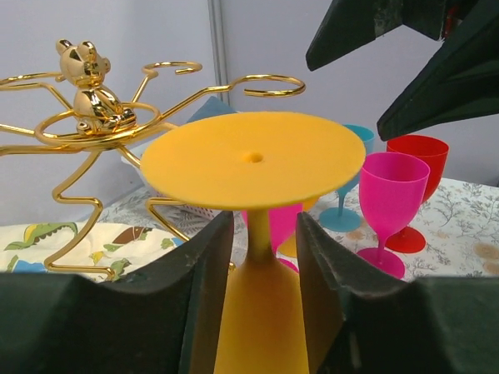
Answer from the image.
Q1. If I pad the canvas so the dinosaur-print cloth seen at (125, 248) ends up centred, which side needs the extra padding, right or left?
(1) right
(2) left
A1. (2)

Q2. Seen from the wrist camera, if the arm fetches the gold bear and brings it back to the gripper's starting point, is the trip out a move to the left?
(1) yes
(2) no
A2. (1)

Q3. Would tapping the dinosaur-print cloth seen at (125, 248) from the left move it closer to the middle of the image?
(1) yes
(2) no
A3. (1)

